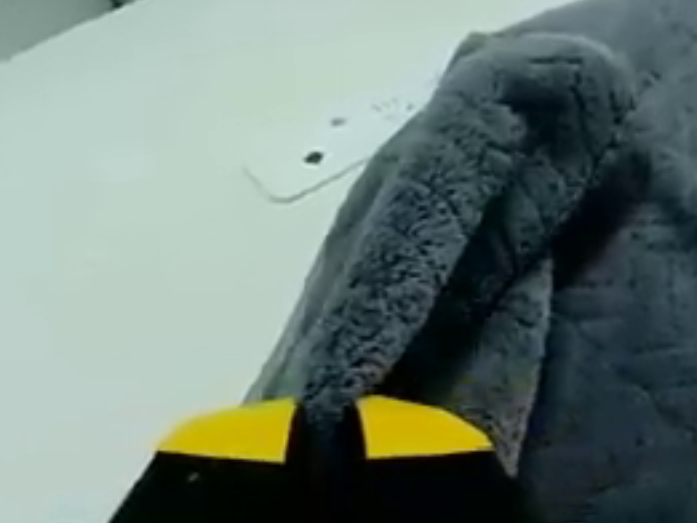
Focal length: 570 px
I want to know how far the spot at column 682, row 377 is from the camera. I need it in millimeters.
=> 150mm.
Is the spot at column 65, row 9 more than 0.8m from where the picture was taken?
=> Yes.
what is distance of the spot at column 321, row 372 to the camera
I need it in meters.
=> 0.123m.
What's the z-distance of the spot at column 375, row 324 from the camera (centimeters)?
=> 13.1cm.
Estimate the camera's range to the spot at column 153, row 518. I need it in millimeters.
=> 73mm.
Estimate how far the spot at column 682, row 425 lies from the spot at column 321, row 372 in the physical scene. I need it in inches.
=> 4.2in.
